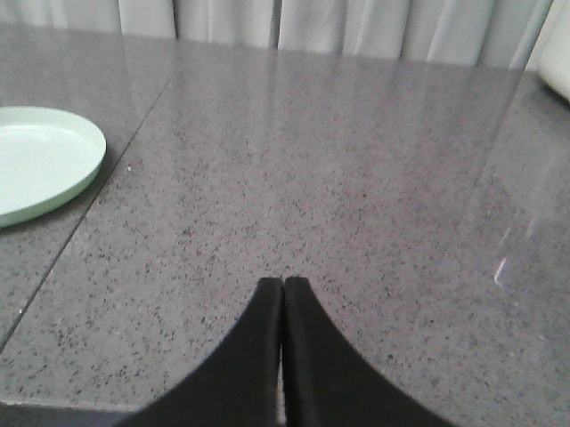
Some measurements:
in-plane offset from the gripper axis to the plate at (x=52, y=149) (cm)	left: 22.3 and down: 3.9
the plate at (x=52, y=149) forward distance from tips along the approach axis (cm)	32.3
